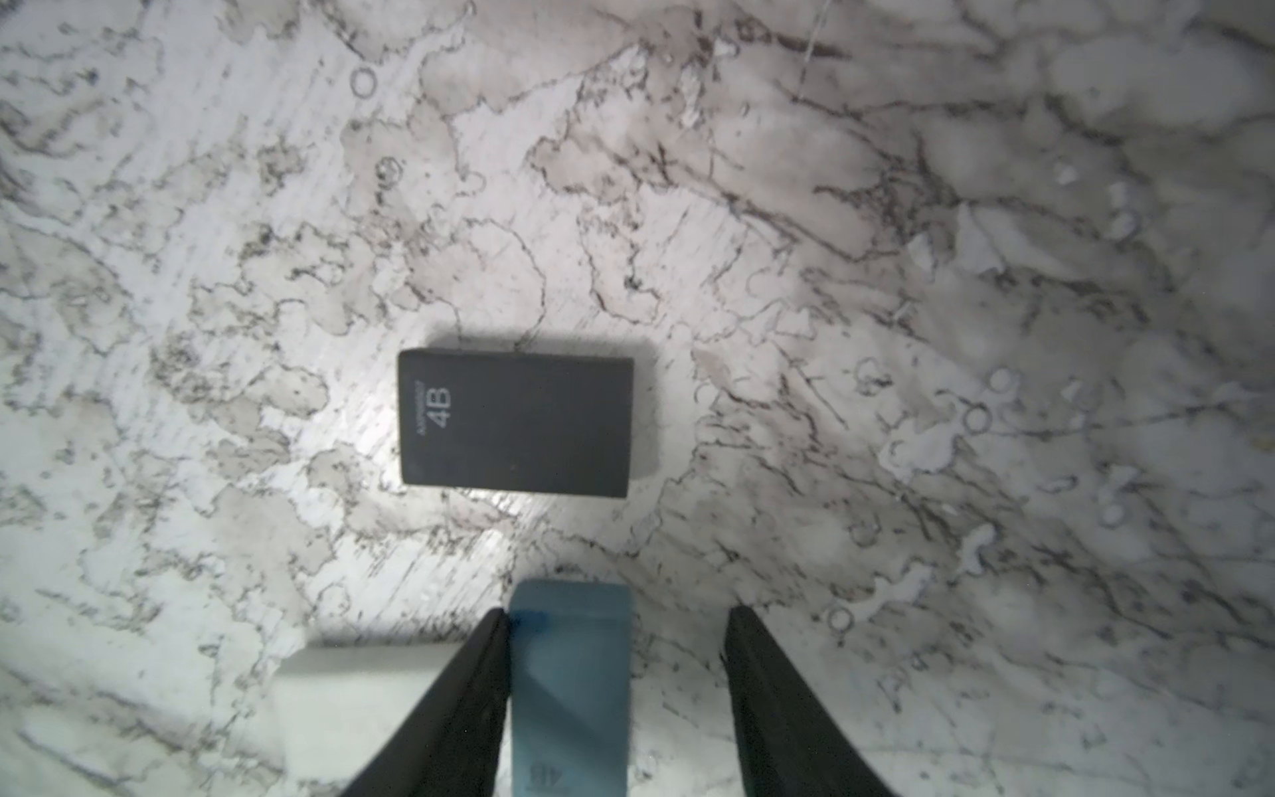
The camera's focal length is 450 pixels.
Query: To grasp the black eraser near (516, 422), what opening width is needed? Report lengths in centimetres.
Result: 2.7 cm.
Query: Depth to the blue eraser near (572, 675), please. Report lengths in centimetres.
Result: 8.8 cm.
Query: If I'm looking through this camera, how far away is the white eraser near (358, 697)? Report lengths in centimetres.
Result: 9.9 cm.
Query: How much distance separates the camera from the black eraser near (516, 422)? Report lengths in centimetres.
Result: 8.9 cm.
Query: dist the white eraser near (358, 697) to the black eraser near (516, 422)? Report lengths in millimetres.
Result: 69 mm.
